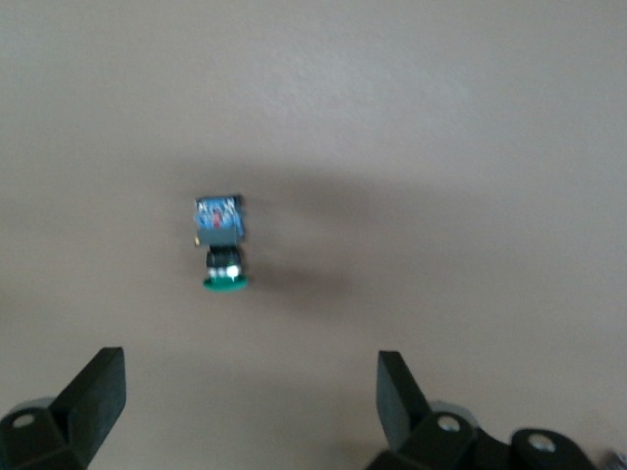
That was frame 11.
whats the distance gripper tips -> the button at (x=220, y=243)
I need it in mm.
193 millimetres

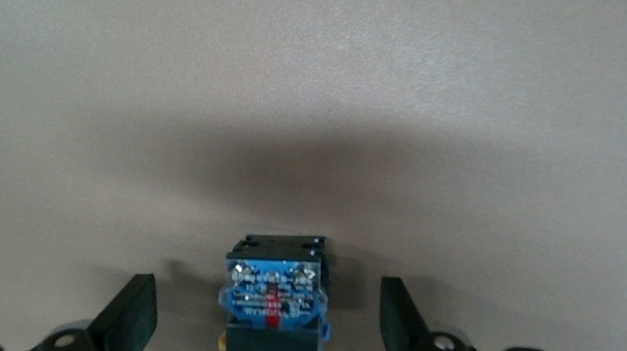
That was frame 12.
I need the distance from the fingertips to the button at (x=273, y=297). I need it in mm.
37 millimetres

